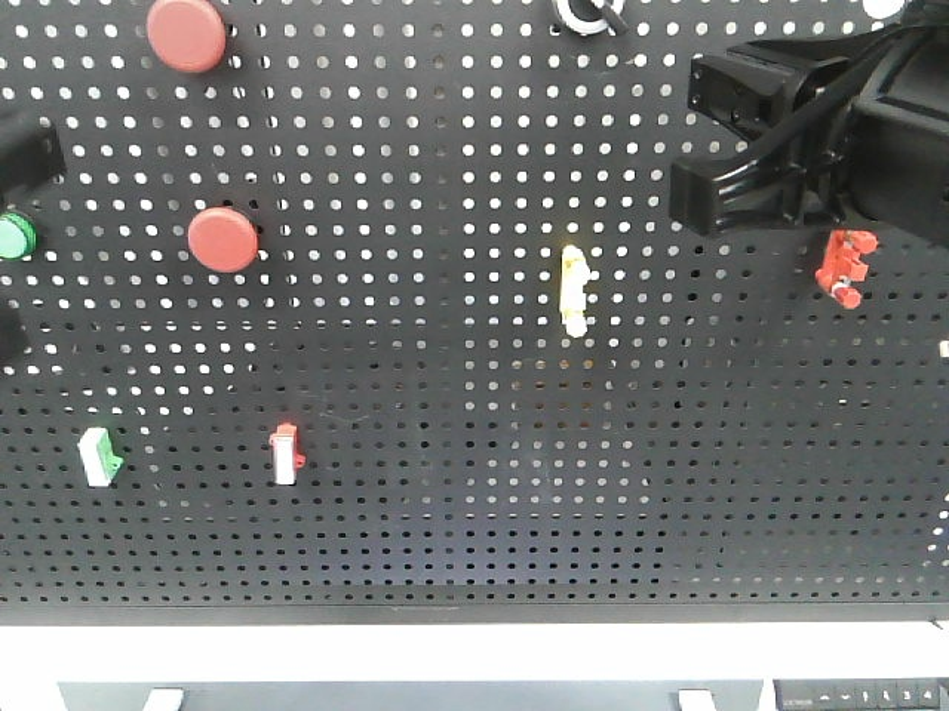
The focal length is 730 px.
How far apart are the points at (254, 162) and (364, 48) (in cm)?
9.1
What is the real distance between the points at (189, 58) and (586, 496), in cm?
37.5
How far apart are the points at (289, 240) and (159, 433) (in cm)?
17.5
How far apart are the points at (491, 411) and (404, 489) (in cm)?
9.0
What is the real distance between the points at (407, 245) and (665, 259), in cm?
16.0
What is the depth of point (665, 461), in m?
0.516
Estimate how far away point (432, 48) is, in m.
0.397
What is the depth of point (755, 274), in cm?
46.2
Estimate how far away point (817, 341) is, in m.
0.481
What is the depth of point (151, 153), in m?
0.421
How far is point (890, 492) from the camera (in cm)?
53.1
